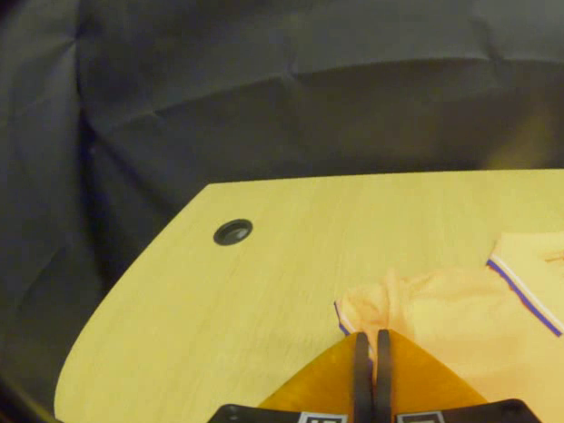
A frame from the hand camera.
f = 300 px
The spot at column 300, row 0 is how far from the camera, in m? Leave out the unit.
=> 0.346
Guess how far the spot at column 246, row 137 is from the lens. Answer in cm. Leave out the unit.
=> 52.1
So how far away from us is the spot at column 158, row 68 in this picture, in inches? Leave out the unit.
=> 20.1
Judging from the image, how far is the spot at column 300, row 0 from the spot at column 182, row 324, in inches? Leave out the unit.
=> 20.3
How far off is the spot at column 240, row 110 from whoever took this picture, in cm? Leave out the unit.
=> 49.6
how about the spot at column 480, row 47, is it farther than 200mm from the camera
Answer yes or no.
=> Yes
